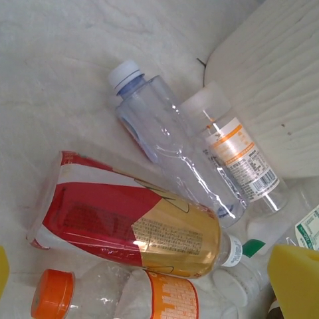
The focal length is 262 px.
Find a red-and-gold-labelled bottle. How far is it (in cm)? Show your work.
Pixel: (127, 229)
Endpoints: (117, 262), (146, 186)
Size in the image = sqrt((146 - 117)**2 + (262 - 186)**2) = 81 px
Real size ~ 5.5 cm
Distance = focal length * real size / size in the image = 262 * 5.5 / 81 = 17.8 cm
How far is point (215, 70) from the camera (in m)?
0.332
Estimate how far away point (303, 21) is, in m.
0.226
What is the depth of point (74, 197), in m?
0.159
